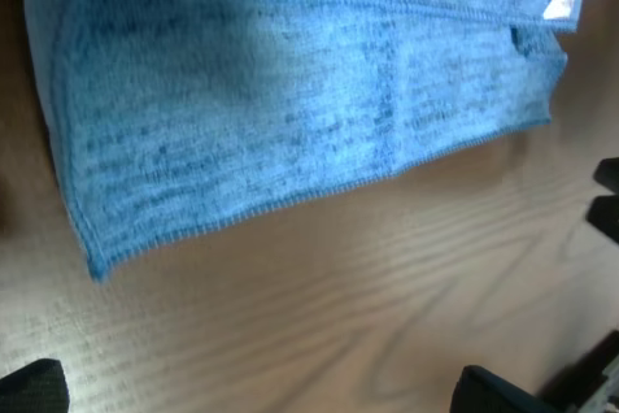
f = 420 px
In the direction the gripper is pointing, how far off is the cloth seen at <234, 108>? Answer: 0.075 m.
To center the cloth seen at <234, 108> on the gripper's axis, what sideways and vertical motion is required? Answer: Left: 0.007 m and up: 0.048 m.
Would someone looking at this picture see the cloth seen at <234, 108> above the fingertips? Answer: Yes.
